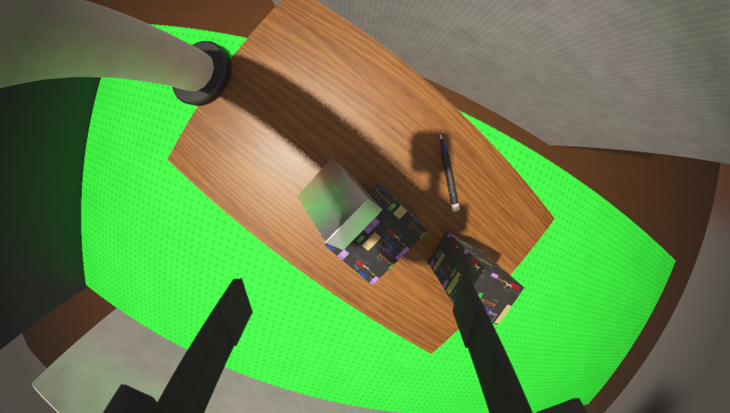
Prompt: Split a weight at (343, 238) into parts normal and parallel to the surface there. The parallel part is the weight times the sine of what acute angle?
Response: around 41 deg

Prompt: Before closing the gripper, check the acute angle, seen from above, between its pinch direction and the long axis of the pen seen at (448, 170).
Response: around 77 deg

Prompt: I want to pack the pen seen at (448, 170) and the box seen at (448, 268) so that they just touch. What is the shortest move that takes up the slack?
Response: around 29 mm

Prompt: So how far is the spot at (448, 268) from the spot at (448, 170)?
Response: around 120 mm

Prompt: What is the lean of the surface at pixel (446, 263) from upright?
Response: around 0 deg

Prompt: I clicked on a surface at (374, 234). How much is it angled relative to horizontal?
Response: around 0 deg

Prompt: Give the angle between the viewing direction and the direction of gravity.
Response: around 12 deg

